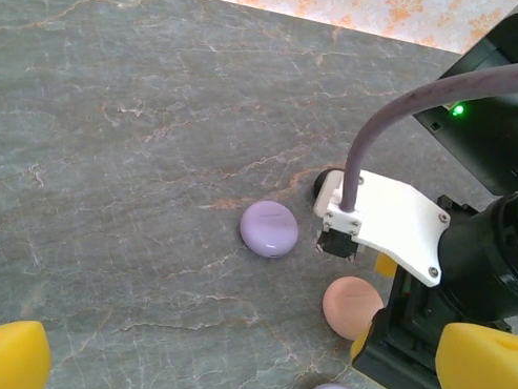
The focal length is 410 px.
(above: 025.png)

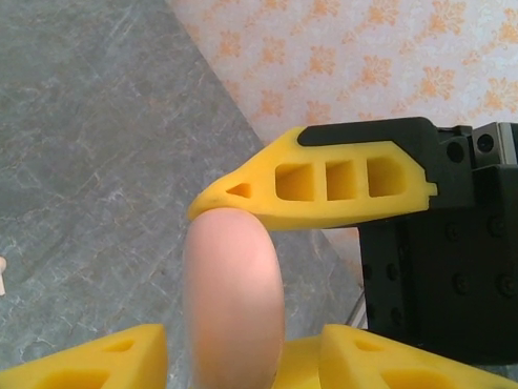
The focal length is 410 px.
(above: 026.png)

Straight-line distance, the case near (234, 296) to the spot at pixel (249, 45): 0.747 metres.
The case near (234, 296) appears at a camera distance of 0.085 metres.
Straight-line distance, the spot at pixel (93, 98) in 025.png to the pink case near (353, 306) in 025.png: 0.295 metres.
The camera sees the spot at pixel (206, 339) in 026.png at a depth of 0.086 metres.
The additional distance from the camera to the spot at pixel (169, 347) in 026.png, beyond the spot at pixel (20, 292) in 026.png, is 0.090 metres.
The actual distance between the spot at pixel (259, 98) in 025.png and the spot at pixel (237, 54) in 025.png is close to 0.071 metres.
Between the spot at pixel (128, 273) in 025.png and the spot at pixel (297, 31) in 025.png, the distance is 0.393 metres.
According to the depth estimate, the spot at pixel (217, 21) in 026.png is 0.783 metres from the camera.
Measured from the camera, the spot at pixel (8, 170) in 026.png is 0.382 metres away.
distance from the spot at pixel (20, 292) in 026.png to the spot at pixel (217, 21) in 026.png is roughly 0.620 metres
